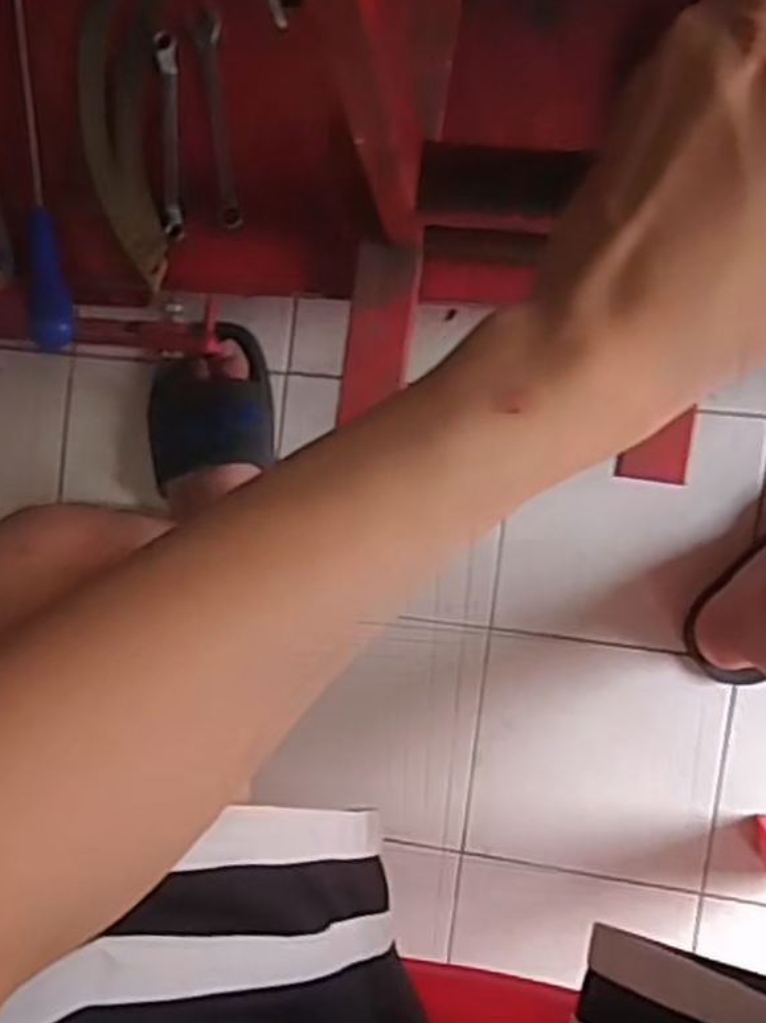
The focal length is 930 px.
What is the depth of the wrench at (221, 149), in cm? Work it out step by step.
Edges: (202, 7), (228, 228)
Real span parallel to the image plane ≈ 14.9 cm
Apparent span = √((228 − 202)² + (228 − 7)²) = 223 px
Distance = focal length × real span / apparent span = 930 × 14.9 / 223 = 62.1 cm
